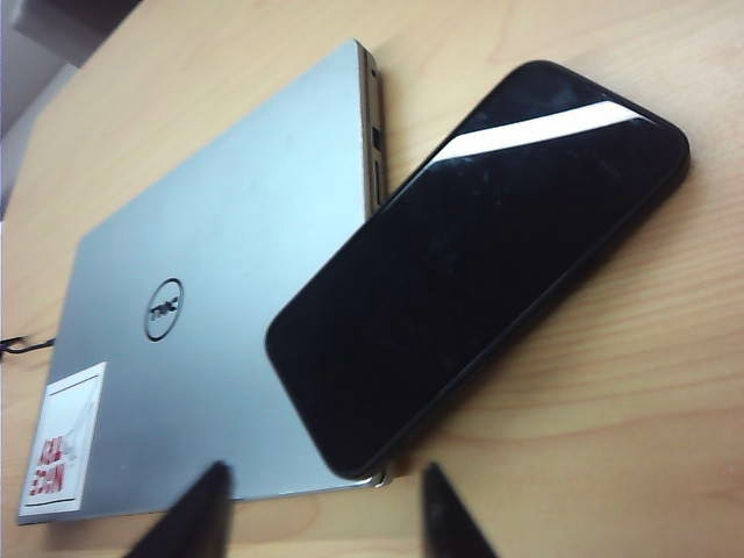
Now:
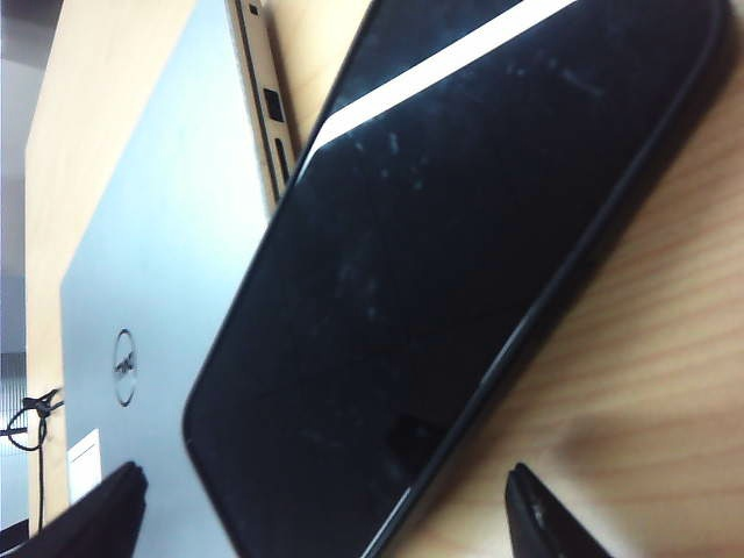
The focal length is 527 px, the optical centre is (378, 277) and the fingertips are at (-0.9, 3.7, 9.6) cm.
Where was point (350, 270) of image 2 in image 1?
[438, 246]
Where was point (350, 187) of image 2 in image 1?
[450, 197]
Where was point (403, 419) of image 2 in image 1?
[461, 334]
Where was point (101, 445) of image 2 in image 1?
[106, 377]
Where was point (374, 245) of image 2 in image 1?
[461, 233]
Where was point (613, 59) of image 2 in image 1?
[628, 160]
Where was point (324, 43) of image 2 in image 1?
[425, 110]
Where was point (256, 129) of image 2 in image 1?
[365, 150]
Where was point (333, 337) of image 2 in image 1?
[416, 283]
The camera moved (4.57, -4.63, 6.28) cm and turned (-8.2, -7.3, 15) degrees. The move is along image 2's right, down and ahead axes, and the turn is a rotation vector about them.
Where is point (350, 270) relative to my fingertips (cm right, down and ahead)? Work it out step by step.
Same point in image 1: (438, 246)
Lens distortion: small
Without the rotation = (438, 246) rotated by (8.2, 7.3, -15) degrees = (488, 144)
Disparity in x = 488 - 350 = 138 px
Pixels from centre = 488 - 378 = 110 px
Depth = (focal length · move right - pixels from centre · move ahead) / disparity = (527 · 4.57 - 110 · 6.28) / 138 = (2408.39 - 690.8) / 138 = 1717.59 / 138 = 12.4 cm
Right of the camera = (x - centre x) · depth / focal length = (350 - 378) · 12.4 / 527 = -0.7 cm
Down from the camera = (y - centre y) · depth / focal length = (270 - 277) · 12.4 / 527 = -0.2 cm
Offset = (right, down, depth) - fingertips = (-0.7, -0.2, 12.4) - (-0.9, 3.7, 9.6) = (0.2, -3.9, 2.8) cm
Between the fingers? no
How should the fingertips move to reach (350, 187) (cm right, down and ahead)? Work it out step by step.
Same point in image 1: (450, 197)
Lens distortion: small
Without the rotation = (450, 197) rotated by (8.2, 7.3, -15) degrees = (488, 89)
Disparity in x = 488 - 350 = 138 px
Pixels from centre = 488 - 378 = 110 px
Depth = (focal length · move right - pixels from centre · move ahead) / disparity = (527 · 4.57 - 110 · 6.28) / 138 = (2408.39 - 690.8) / 138 = 1717.59 / 138 = 12.4 cm
Right of the camera = (x - centre x) · depth / focal length = (350 - 378) · 12.4 / 527 = -0.7 cm
Down from the camera = (y - centre y) · depth / focal length = (187 - 277) · 12.4 / 527 = -2.1 cm
Offset = (right, down, depth) - fingertips = (-0.7, -2.1, 12.4) - (-0.9, 3.7, 9.6) = (0.2, -5.8, 2.8) cm
Between the fingers? no
